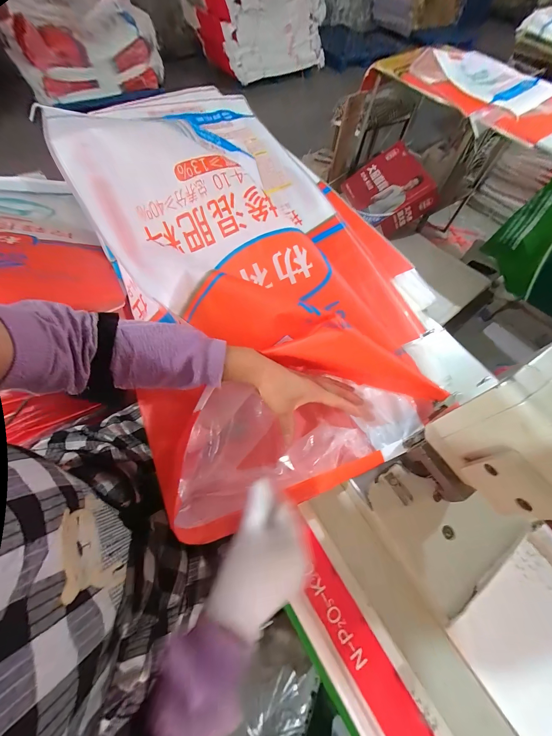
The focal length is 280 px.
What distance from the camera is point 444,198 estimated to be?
55.56 inches

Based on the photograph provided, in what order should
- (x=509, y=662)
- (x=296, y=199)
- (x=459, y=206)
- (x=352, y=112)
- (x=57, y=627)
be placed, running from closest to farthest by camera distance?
1. (x=57, y=627)
2. (x=509, y=662)
3. (x=296, y=199)
4. (x=352, y=112)
5. (x=459, y=206)

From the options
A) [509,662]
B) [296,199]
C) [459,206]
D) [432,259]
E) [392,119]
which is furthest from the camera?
[459,206]

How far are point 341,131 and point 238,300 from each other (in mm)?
1329

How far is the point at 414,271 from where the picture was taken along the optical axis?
619mm

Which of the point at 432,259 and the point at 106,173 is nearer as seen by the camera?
the point at 106,173

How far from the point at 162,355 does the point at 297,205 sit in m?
0.567

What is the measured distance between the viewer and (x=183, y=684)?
0.215 meters

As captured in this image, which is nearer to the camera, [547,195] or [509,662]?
[509,662]

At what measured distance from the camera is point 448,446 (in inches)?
11.84

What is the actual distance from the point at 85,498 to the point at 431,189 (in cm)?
155.8

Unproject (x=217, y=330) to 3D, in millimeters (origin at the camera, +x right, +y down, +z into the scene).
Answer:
(-83, -53, 397)

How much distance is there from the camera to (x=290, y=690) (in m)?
0.814

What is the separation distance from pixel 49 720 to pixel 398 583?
1.201 feet

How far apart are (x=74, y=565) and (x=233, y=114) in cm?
109.6

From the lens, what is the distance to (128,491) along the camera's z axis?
406mm

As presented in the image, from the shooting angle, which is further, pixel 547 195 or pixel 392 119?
pixel 392 119

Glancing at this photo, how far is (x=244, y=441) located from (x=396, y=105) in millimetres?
1911

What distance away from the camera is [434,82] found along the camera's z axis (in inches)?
44.30

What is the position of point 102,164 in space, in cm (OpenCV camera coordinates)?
(-27.1, -31.8, 43.6)

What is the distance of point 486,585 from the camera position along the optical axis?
0.348 meters

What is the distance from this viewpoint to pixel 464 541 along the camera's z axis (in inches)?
14.69

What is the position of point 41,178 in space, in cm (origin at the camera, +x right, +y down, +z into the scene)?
(-80.3, -64.8, 95.7)
